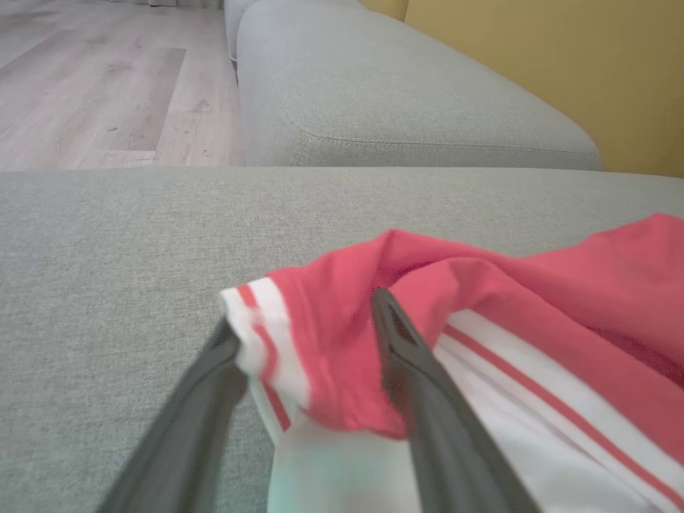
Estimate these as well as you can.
So how far away from us is the spot at pixel (x=145, y=294) in this picture (millimetres)? -> about 159 mm
What is the true 3D distance from the spot at pixel (x=276, y=59) to the spot at pixel (x=582, y=443) (millimetres)? -> about 720 mm
Which object, the spot at pixel (x=276, y=59) or the spot at pixel (x=582, y=443), has more distance to the camera? -> the spot at pixel (x=276, y=59)
